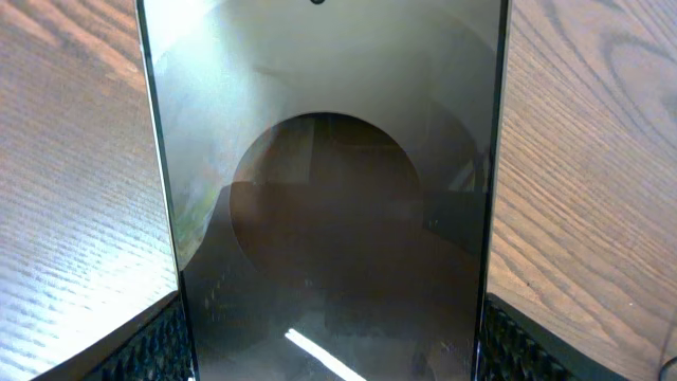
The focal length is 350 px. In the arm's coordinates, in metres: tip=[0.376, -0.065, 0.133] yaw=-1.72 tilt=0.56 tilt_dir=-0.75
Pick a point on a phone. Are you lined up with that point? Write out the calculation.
Phone: at (325, 100)
Going straight down, the gripper lands at: (338, 312)
Offset right in the picture ≈ -0.010 m
Offset up in the picture ≈ 0.053 m
Picture right, in the arm's axes = (cos(yaw), sin(yaw)) = (cos(-1.72), sin(-1.72)) = (-0.149, -0.989)
Picture up, in the arm's axes = (-sin(yaw), cos(yaw)) = (0.989, -0.149)
Move = offset right × picture right + offset up × picture up = -0.010 × (-0.149, -0.989) + 0.053 × (0.989, -0.149) = (0.054, 0.002) m
New position = tip + move = (0.376, -0.065) + (0.054, 0.002) = (0.430, -0.063) m
Length of the move = √(0.054² + 0.002²) = 0.054 m
Lined up (within 0.02 m)? 0.054 ≥ 0.02, so no
